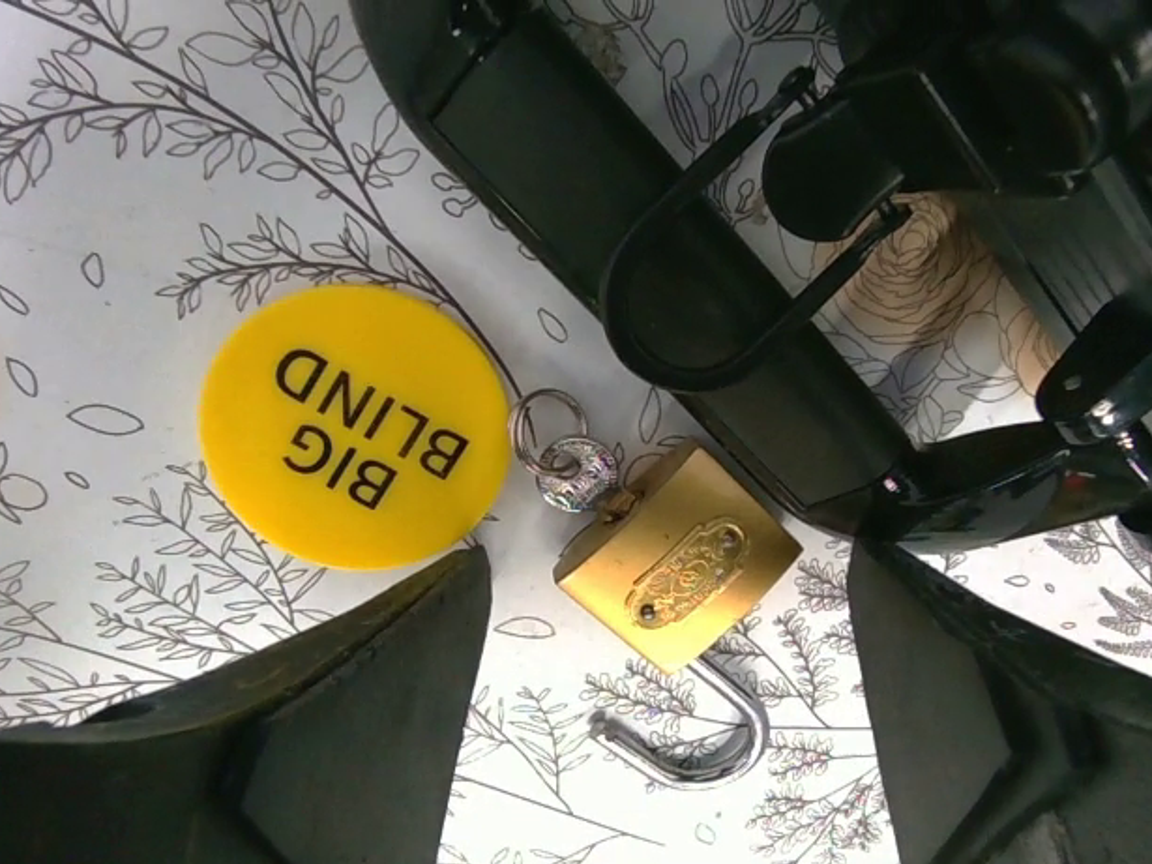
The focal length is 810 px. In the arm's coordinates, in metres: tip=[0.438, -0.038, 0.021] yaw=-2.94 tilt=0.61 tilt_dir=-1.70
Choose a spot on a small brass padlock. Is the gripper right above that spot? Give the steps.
Small brass padlock: at (684, 551)
Going straight down, the gripper lands at: (668, 559)
Gap right in the picture: about 0.002 m
Gap up in the picture: about 0.002 m
Picture right, in the arm's axes = (cos(yaw), sin(yaw)) = (cos(-2.94), sin(-2.94)) = (-0.980, -0.200)
Picture up, in the arm's axes = (-sin(yaw), cos(yaw)) = (0.200, -0.980)
Move = gap right * picture right + gap up * picture up = 0.002 * (-0.980, -0.200) + 0.002 * (0.200, -0.980) = (-0.002, -0.002) m
Goal = tip + move = (0.438, -0.038) + (-0.002, -0.002) = (0.436, -0.040) m
Length of the move = sqrt((-0.002)^2 + (-0.002)^2) = 0.003 m
Lined up (within 0.02 m)? 0.003 < 0.02, so yes
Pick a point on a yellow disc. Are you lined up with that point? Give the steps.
Yellow disc: at (353, 394)
Going straight down, the gripper lands at: (668, 559)
Gap right in the picture: about -0.053 m
Gap up in the picture: about 0.032 m
Picture right, in the arm's axes = (cos(yaw), sin(yaw)) = (cos(-2.94), sin(-2.94)) = (-0.980, -0.200)
Picture up, in the arm's axes = (-sin(yaw), cos(yaw)) = (0.200, -0.980)
Move = gap right * picture right + gap up * picture up = -0.053 * (-0.980, -0.200) + 0.032 * (0.200, -0.980) = (0.058, -0.021) m
Goal = tip + move = (0.438, -0.038) + (0.058, -0.021) = (0.496, -0.059) m
Length of the move = sqrt(0.058^2 + (-0.021)^2) = 0.062 m
Lined up (within 0.02 m)? 0.062 >= 0.02, so no
